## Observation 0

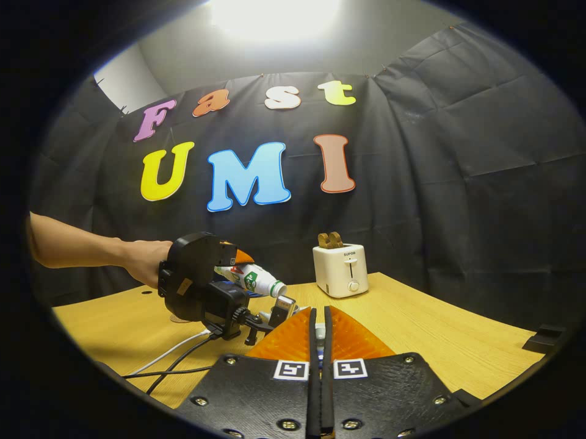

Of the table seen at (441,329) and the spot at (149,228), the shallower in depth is the table seen at (441,329).
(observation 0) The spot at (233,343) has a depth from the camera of 304 mm.
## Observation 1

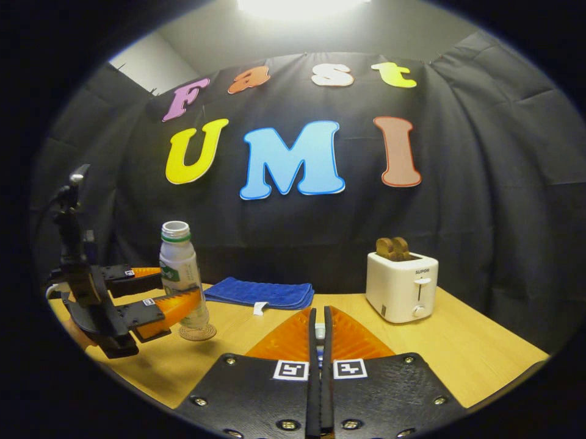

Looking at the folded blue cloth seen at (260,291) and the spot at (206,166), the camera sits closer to the folded blue cloth seen at (260,291).
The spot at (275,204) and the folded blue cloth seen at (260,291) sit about 332 mm from each other.
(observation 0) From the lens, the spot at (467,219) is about 420 mm away.
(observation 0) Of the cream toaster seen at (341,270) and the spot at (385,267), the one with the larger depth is the spot at (385,267).
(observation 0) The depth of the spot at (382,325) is 294 mm.
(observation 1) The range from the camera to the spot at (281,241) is 639 mm.
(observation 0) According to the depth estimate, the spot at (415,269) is 602 mm from the camera.
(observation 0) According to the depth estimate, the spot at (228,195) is 784 mm from the camera.
